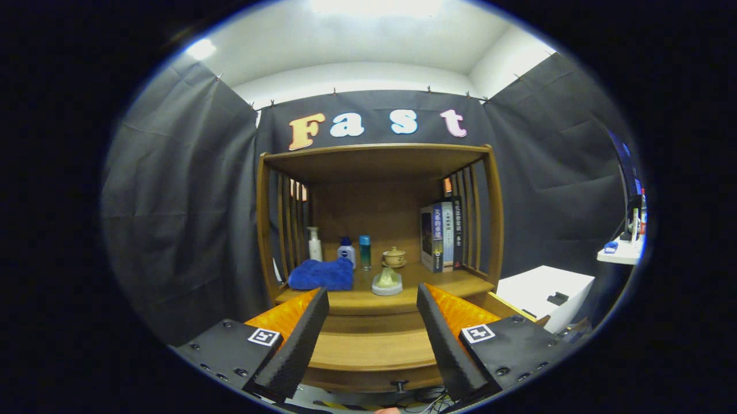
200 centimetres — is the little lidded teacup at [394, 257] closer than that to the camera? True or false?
True
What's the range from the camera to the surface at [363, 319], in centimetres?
46.1 centimetres
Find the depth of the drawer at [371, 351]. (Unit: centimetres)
32.7 centimetres
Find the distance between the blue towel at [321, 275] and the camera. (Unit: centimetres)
46.1 centimetres
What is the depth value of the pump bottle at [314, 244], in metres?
0.666 metres
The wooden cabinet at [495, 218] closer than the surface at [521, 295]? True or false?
True
